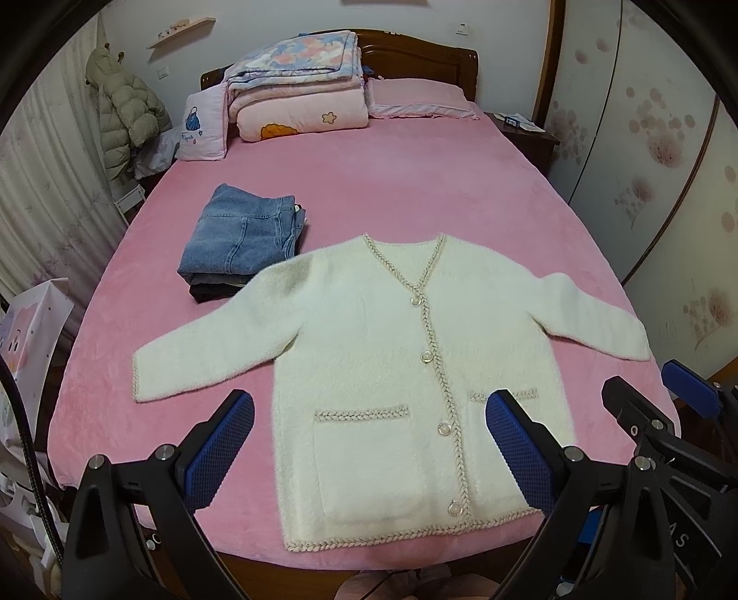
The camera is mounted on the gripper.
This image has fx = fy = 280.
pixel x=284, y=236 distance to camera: 62.0 centimetres
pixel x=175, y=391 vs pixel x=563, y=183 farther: Pixel x=563, y=183
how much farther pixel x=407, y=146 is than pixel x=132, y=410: 57.9 centimetres
